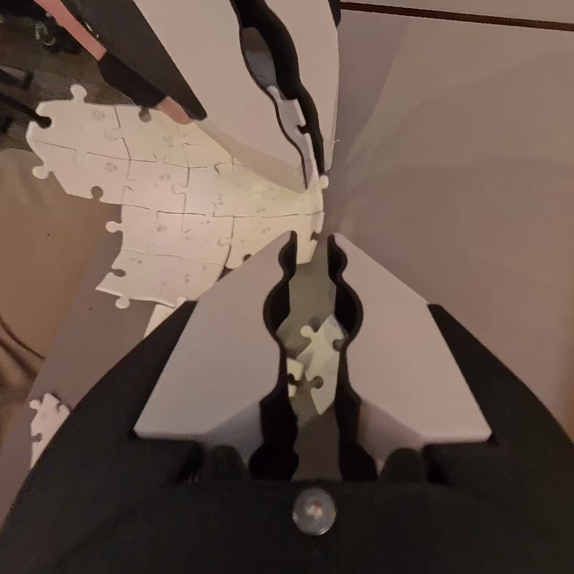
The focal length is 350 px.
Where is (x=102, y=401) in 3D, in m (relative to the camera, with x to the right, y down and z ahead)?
(-0.035, 0.022, 0.073)

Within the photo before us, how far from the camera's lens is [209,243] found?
0.185 m

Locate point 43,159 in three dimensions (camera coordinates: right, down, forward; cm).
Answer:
(-11.1, -6.0, 16.8)

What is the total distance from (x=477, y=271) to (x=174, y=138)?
5.96 inches

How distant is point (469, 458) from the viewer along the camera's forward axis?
6.0 cm

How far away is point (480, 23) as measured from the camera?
0.148 metres

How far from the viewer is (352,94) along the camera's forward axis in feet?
0.566

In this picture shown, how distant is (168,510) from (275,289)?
0.058 metres

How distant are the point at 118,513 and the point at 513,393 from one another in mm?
72

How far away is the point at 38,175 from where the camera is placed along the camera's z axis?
0.558 feet

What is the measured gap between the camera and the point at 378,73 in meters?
0.168

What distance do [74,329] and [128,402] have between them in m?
0.194

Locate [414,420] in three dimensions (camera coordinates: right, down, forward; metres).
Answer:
(0.024, 0.025, 0.066)

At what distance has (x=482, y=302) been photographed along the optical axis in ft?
0.448

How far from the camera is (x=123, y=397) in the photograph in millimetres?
73

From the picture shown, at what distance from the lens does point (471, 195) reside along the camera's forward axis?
0.468 ft
